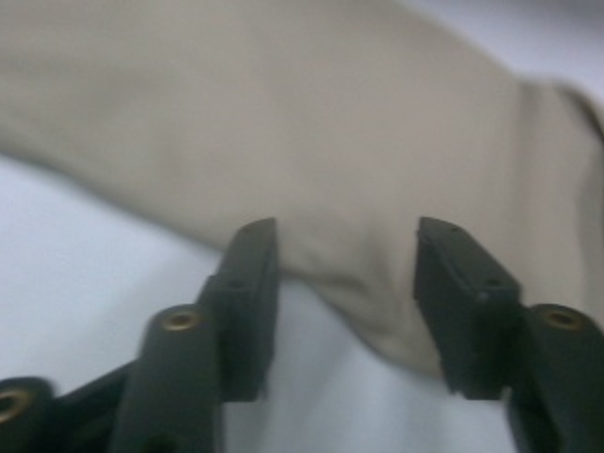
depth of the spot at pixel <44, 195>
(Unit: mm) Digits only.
99
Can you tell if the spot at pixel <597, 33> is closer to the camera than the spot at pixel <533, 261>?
no
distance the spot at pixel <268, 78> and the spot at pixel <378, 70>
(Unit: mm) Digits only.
52
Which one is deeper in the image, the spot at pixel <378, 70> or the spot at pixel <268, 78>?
spot at pixel <378, 70>
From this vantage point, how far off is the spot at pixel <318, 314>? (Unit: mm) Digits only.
103
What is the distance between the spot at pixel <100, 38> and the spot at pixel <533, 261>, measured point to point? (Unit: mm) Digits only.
153
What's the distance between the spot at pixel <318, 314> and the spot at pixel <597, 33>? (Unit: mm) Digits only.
222
